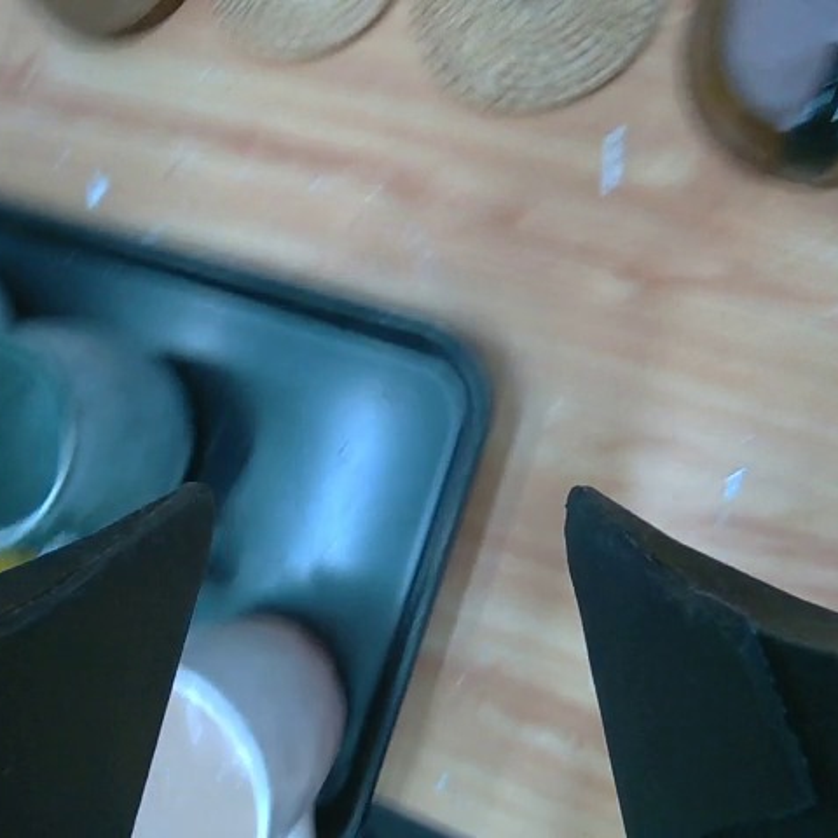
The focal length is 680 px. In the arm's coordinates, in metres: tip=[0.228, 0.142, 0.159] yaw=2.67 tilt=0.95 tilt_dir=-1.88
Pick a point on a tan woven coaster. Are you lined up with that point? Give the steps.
Tan woven coaster: pixel (512, 56)
Where the gripper would land if it went straight down: (470, 484)
Offset right in the image ≈ 0.017 m
Offset up in the image ≈ 0.183 m
Image right, in the arm's axes = (cos(yaw), sin(yaw)) = (cos(2.67), sin(2.67)) = (-0.891, 0.454)
Image up, in the arm's axes = (-sin(yaw), cos(yaw)) = (-0.454, -0.891)
Move = offset right × image right + offset up × image up = 0.017 × (-0.891, 0.454) + 0.183 × (-0.454, -0.891) = (-0.098, -0.155) m
New position = tip + move = (0.228, 0.142) + (-0.098, -0.155) = (0.130, -0.013) m
Length of the move = √((-0.098)² + (-0.155)²) = 0.183 m
Lined up (within 0.02 m)? 0.183 ≥ 0.02, so no
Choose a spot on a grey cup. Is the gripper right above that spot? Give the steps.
Grey cup: pixel (39, 432)
Where the gripper would land if it went straight down: (470, 484)
Offset right in the image ≈ -0.205 m
Offset up in the image ≈ 0.023 m
Image right, in the arm's axes = (cos(yaw), sin(yaw)) = (cos(2.67), sin(2.67)) = (-0.891, 0.454)
Image up, in the arm's axes = (-sin(yaw), cos(yaw)) = (-0.454, -0.891)
Move = offset right × image right + offset up × image up = -0.205 × (-0.891, 0.454) + 0.023 × (-0.454, -0.891) = (0.172, -0.114) m
New position = tip + move = (0.228, 0.142) + (0.172, -0.114) = (0.400, 0.028) m
Length of the move = √(0.172² + (-0.114)²) = 0.206 m
Lined up (within 0.02 m)? 0.206 ≥ 0.02, so no
